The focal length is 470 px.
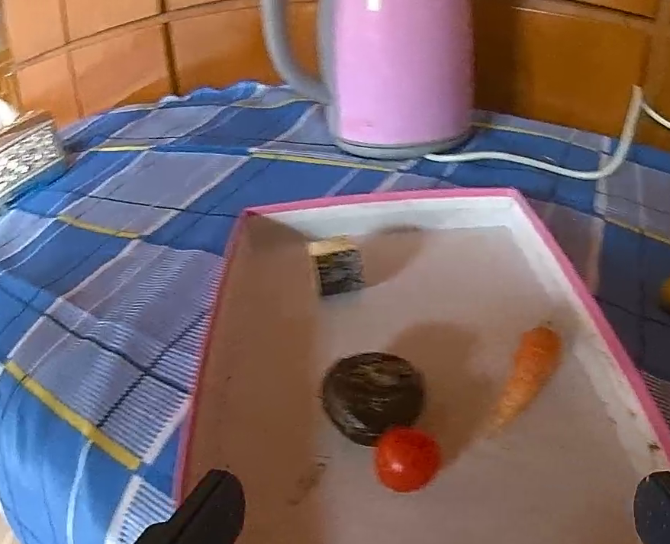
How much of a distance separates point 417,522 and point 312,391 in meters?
0.082

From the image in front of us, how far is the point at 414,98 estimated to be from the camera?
40.0cm

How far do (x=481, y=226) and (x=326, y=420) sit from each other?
0.184 m

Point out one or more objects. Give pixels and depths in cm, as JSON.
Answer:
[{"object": "pink-rimmed tray", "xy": [597, 326], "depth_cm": 19.6}]

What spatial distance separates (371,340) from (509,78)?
433 mm

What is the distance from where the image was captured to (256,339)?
9.94 inches

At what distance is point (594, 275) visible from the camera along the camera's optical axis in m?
0.270

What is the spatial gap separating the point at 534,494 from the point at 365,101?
0.352 m

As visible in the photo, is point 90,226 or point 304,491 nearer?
point 304,491

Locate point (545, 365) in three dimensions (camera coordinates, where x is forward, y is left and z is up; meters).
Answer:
(0.193, -0.094, -0.041)

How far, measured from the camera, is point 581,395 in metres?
0.194

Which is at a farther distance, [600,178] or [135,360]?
[600,178]

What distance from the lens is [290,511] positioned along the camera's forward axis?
0.557 ft

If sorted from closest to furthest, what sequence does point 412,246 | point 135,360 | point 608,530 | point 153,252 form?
point 608,530 → point 135,360 → point 412,246 → point 153,252

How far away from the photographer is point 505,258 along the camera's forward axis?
0.937 feet

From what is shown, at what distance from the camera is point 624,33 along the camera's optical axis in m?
0.412

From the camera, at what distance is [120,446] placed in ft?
0.678

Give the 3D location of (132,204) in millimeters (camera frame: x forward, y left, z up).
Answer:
(442, 207, 71)
